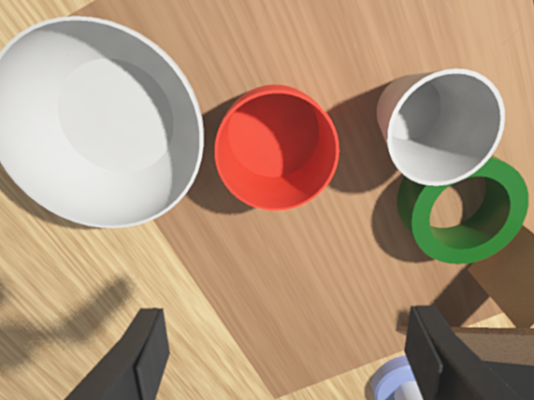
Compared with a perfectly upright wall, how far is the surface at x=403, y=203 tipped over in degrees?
0

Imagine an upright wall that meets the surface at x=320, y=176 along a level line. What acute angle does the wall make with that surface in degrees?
2

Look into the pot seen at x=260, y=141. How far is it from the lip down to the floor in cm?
6.7

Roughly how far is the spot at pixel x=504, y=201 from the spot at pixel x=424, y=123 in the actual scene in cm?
10.8

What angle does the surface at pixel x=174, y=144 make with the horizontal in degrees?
37

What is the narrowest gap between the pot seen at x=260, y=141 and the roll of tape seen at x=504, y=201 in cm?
9.0

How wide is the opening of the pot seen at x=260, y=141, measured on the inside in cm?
9.7

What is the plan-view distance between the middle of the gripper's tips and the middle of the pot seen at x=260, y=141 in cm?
1.3

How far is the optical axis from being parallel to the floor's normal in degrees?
23

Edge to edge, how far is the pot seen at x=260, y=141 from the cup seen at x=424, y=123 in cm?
3.8

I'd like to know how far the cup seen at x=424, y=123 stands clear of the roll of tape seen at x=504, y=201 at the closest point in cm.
1.0

